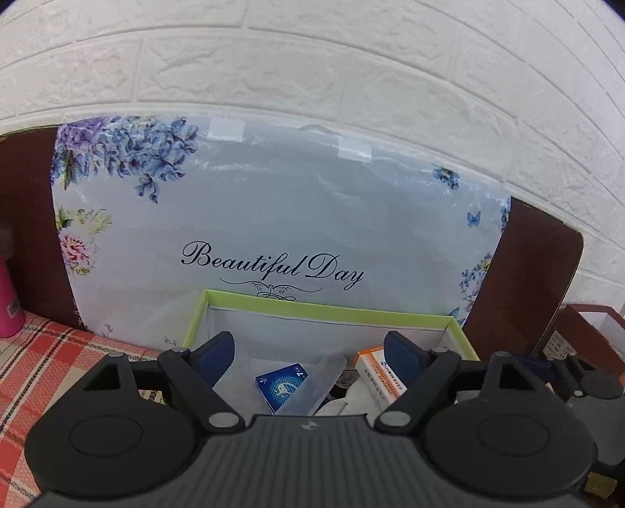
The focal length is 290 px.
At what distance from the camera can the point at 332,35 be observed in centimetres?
19.3

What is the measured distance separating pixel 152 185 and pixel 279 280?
5.74 inches

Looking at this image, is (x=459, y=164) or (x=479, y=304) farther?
(x=479, y=304)

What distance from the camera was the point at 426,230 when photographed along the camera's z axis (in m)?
0.258

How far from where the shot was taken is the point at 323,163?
22.6cm

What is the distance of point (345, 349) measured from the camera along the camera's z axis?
0.307m

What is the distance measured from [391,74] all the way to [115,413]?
28.8 cm

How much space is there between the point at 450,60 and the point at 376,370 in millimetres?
305

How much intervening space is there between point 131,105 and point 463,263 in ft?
1.214

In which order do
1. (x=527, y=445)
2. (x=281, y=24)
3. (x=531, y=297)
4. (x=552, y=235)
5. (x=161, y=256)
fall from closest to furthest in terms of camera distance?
(x=527, y=445) → (x=281, y=24) → (x=161, y=256) → (x=552, y=235) → (x=531, y=297)

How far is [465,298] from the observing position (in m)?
0.300

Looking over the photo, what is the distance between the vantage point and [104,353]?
0.266 m

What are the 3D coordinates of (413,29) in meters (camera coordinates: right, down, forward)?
(0.097, -0.217, 0.189)

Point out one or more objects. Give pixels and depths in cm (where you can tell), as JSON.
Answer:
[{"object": "dark brown board", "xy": [27, 219]}, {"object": "dark red box", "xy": [586, 332]}, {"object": "pink bottle", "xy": [10, 305]}, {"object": "clear plastic case", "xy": [316, 385]}, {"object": "blue carton", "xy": [281, 385], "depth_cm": 27.1}, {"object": "pale blue floral panel", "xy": [274, 207], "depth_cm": 23.9}]

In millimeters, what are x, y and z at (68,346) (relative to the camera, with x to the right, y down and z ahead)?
(-293, 99, 253)

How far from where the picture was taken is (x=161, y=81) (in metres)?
0.198

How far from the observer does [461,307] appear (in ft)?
1.002

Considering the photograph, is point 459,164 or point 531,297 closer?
point 459,164
